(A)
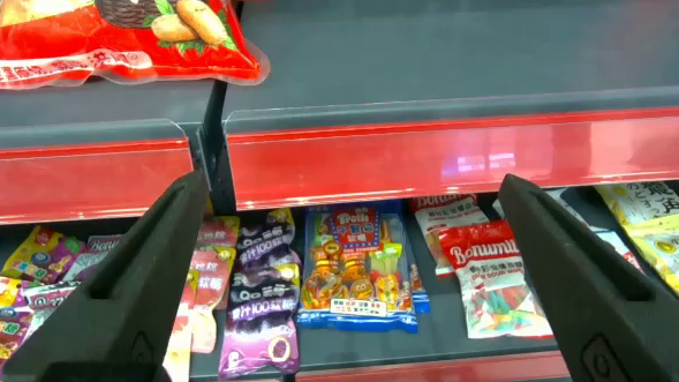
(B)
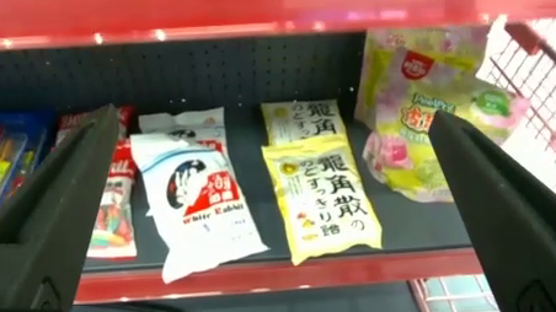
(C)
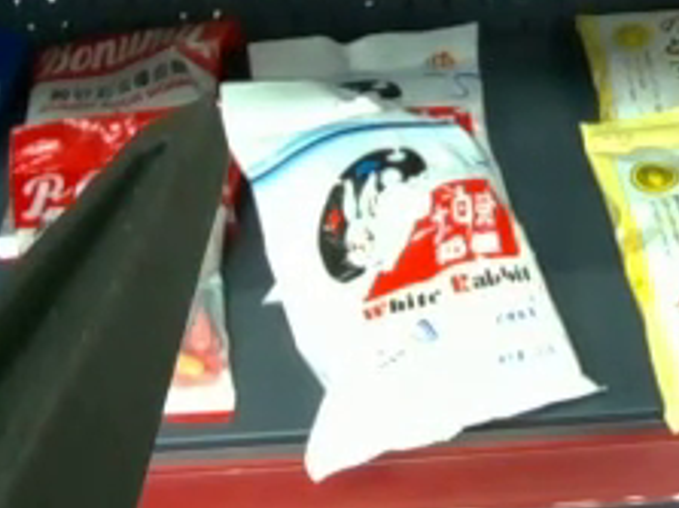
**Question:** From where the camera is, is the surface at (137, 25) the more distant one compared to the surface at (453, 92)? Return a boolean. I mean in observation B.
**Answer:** False

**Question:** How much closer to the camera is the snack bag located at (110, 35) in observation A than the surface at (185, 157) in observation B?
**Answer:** 309 millimetres.

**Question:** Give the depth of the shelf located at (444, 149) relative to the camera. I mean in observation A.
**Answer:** 197 millimetres.

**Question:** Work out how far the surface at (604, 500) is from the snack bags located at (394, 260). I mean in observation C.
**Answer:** 147 millimetres.

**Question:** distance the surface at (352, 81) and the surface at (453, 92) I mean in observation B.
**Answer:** 197 millimetres.

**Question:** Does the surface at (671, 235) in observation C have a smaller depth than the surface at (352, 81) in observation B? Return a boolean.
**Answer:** True

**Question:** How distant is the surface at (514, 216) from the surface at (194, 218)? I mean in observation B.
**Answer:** 438 millimetres.

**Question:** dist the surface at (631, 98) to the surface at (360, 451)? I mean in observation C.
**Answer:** 249 millimetres.

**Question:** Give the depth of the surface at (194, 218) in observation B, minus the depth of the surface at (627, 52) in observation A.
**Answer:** 263 millimetres.

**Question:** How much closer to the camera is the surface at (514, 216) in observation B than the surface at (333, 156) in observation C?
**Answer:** 387 millimetres.

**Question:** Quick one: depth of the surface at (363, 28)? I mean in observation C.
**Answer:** 618 millimetres.

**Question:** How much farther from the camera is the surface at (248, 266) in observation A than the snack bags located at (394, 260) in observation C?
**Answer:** 98 millimetres.

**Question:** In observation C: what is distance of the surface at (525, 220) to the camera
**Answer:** 514 millimetres.

